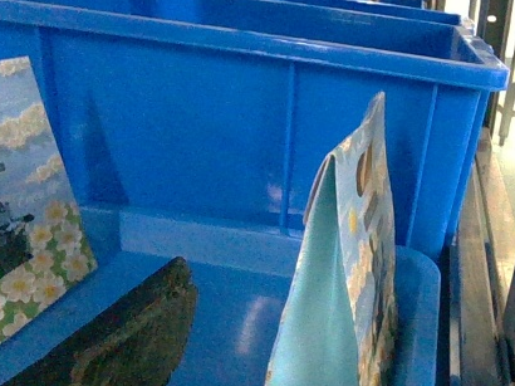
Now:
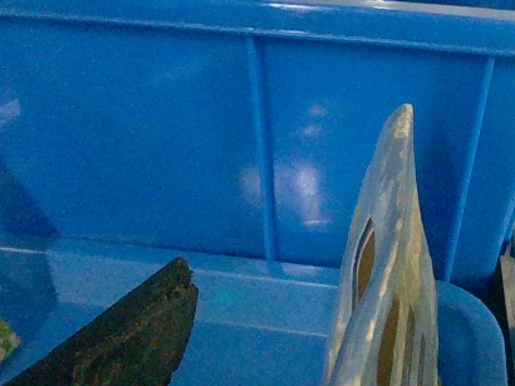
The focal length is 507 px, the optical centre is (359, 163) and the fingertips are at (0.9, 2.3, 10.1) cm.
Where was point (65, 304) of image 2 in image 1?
[125, 252]
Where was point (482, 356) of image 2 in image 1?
[424, 285]
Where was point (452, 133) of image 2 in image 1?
[413, 135]
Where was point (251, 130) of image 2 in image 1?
[283, 129]
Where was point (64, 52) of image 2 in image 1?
[157, 67]
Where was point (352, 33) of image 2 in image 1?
[354, 64]
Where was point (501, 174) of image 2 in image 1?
[445, 165]
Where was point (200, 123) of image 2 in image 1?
[248, 123]
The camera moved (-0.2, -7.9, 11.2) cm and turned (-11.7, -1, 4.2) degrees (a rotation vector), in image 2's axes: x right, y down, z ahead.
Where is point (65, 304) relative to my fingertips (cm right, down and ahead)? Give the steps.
Same point in image 1: (125, 252)
Lens distortion: small
Corrected for the turn = (125, 252) rotated by (11.7, 1, -4.2) degrees = (143, 163)
Shift in y = 163 - 304 = -141 px
Pixels from centre = 163 - 163 = 0 px
Depth = (focal length * move down - pixels from centre * move ahead) / shift = (507 * (-7.9) - 0 * 11.2) / (-141) = (-4005.3 - 0) / (-141) = -4005.3 / (-141) = 28.4 cm
Right of the camera ~ -16.6 cm
Down from the camera ~ 8.0 cm
From the fingertips = (right, down, depth) - fingertips = (-16.6, 8.0, 28.4) - (0.9, 2.3, 10.1) = (-17.5, 5.7, 18.3) cm
Would closing now pinch that exact spot? no
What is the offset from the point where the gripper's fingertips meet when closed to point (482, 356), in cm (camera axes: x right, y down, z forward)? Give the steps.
Same point in image 1: (424, 285)
Lens distortion: small
Corrected for the turn = (424, 285) rotated by (11.7, 1, -4.2) degrees = (436, 174)
Shift in y = 174 - 356 = -182 px
Pixels from centre = 174 - 163 = 11 px
Depth = (focal length * move down - pixels from centre * move ahead) / shift = (507 * (-7.9) - 11 * 11.2) / (-182) = (-4005.3 - 123.2) / (-182) = -4128.5 / (-182) = 22.7 cm
Right of the camera = (x - centre x) * depth / focal length = (482 - 359) * 22.7 / 507 = 5.5 cm
Down from the camera = (y - centre y) * depth / focal length = (356 - 163) * 22.7 / 507 = 8.6 cm
From the fingertips = (right, down, depth) - fingertips = (5.5, 8.6, 22.7) - (0.9, 2.3, 10.1) = (4.6, 6.3, 12.6) cm
Would closing now pinch that exact spot? no
